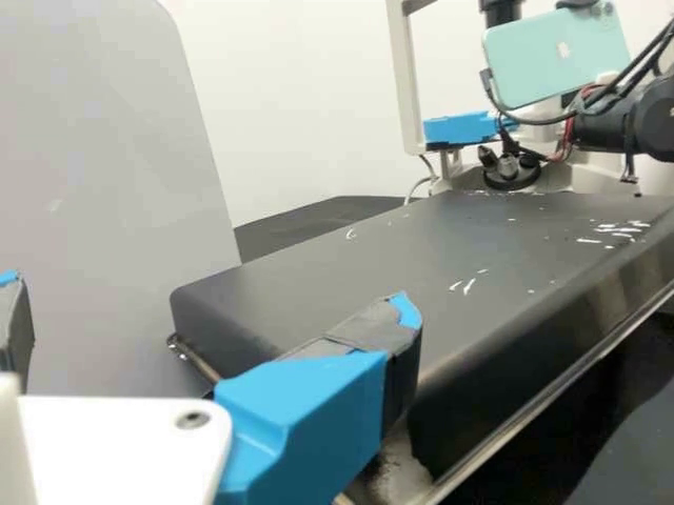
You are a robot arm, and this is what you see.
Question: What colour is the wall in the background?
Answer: White

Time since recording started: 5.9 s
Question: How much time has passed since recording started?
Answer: 5.9 seconds have passed since recording started.

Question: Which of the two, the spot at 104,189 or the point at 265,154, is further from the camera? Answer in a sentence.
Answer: The point at 265,154, it's more distant.

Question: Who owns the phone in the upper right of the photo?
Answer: Can't tell from the photo

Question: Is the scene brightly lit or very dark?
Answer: The scene is brightly lit.

